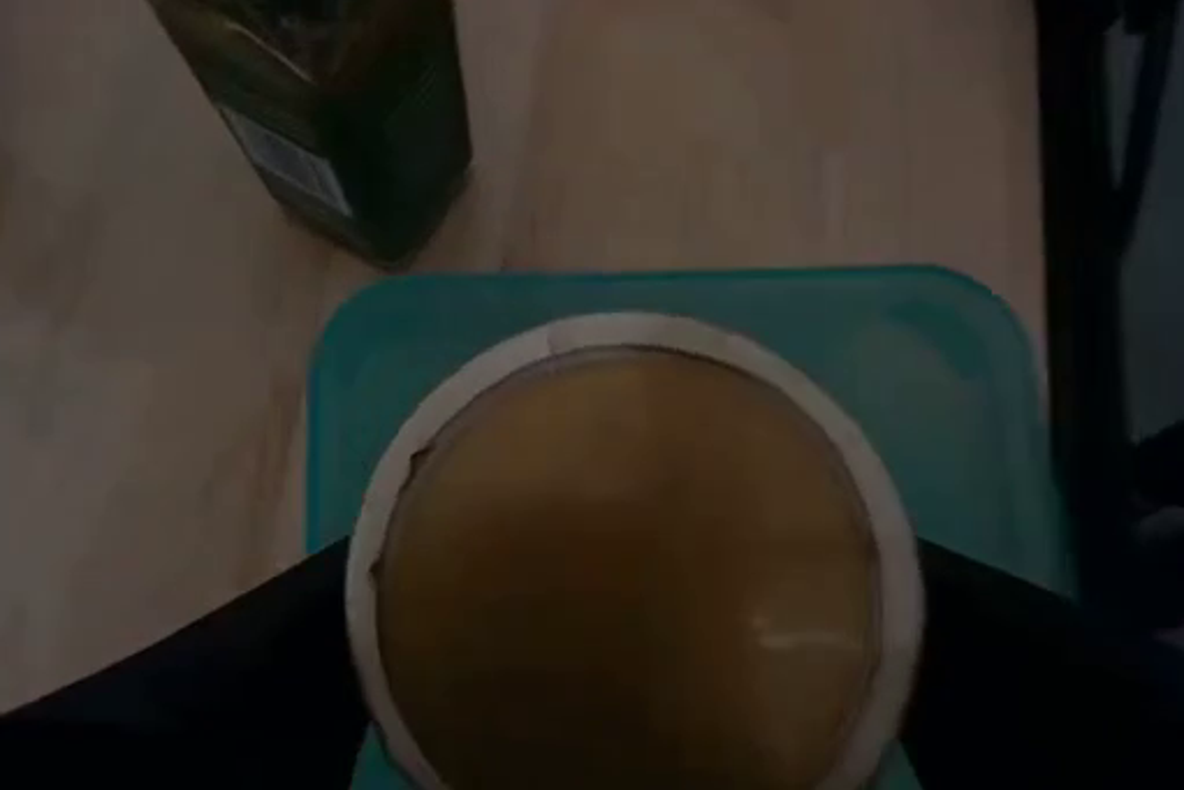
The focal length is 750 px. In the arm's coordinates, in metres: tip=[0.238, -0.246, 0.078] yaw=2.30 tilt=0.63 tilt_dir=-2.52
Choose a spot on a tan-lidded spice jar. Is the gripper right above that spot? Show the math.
Tan-lidded spice jar: at (633, 575)
Spot straight below the gripper: (620, 552)
Offset right in the picture ~ -0.004 m
Offset up in the picture ~ -0.006 m
Picture right, in the arm's axes = (cos(yaw), sin(yaw)) = (cos(2.30), sin(2.30)) = (-0.666, 0.746)
Picture up, in the arm's axes = (-sin(yaw), cos(yaw)) = (-0.746, -0.666)
Move = offset right * picture right + offset up * picture up = -0.004 * (-0.666, 0.746) + (-0.006) * (-0.746, -0.666) = (0.007, 0.001) m
New position = tip + move = (0.238, -0.246) + (0.007, 0.001) = (0.245, -0.245) m
Length of the move = sqrt(0.007**2 + 0.001**2) = 0.007 m
Lined up (within 0.02 m)? 0.007 < 0.02, so yes
